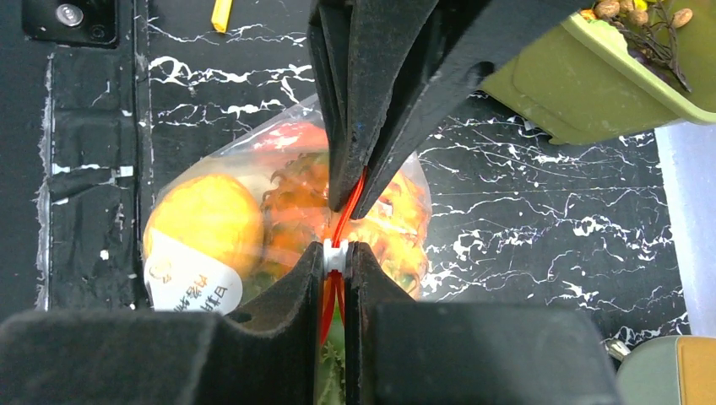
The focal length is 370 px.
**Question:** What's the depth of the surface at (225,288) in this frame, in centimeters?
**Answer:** 15.5 cm.

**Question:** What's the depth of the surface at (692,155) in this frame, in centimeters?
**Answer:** 54.8 cm.

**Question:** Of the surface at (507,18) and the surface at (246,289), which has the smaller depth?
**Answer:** The surface at (507,18).

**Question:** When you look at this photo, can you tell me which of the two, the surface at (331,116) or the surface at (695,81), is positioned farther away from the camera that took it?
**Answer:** The surface at (695,81).

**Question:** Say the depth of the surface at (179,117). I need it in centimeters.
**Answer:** 34.5 cm.

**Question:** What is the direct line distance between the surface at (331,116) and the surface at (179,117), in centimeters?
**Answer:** 25.8 cm.

